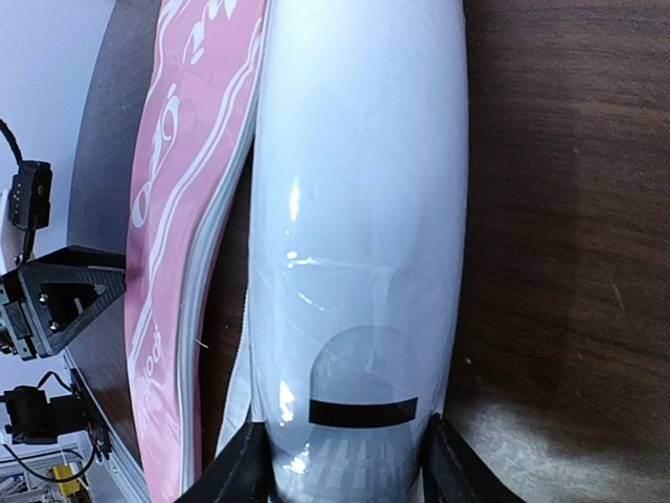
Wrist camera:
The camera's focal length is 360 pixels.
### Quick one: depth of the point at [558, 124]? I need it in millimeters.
Around 97 millimeters.

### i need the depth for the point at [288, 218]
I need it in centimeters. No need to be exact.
About 8 centimeters from the camera.

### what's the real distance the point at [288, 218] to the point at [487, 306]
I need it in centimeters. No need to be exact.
I get 7 centimeters.

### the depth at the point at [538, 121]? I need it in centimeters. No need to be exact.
10 centimeters.

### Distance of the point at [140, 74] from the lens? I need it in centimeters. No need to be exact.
About 31 centimeters.

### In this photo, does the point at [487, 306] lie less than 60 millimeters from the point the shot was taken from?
No

